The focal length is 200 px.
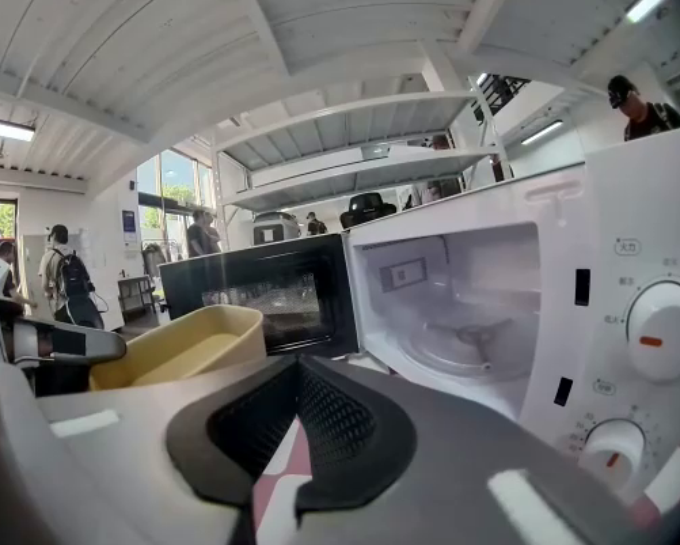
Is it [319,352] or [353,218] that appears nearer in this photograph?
[319,352]

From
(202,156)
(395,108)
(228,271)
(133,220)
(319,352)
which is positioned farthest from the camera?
(202,156)

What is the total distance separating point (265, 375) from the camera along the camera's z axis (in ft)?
0.272

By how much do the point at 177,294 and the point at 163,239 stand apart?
5.180 m

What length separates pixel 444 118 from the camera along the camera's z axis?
1.384 meters

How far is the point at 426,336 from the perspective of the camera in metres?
0.345

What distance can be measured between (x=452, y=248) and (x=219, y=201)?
4.490 feet

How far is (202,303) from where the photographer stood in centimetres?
31.5

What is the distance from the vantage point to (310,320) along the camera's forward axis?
1.250ft

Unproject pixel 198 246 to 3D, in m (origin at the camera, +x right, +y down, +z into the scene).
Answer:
(-2.071, -0.370, 2.559)

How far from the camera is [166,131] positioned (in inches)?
61.94

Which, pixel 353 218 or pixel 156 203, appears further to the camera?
pixel 156 203

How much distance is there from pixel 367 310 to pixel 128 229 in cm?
485.9

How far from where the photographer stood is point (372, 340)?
1.234 ft

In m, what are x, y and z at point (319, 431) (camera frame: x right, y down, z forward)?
(-0.007, 0.077, 0.086)

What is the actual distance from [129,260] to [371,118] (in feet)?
15.042

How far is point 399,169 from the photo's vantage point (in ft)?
4.230

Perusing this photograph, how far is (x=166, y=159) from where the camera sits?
146.33 inches

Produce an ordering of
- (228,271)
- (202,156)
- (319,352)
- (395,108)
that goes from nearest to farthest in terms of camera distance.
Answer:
(228,271) < (319,352) < (395,108) < (202,156)

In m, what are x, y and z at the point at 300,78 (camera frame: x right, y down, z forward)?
(-0.302, -1.910, 1.509)

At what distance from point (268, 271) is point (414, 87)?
4225mm

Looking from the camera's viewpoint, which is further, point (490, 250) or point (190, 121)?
point (190, 121)

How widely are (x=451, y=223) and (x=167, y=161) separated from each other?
6.480m
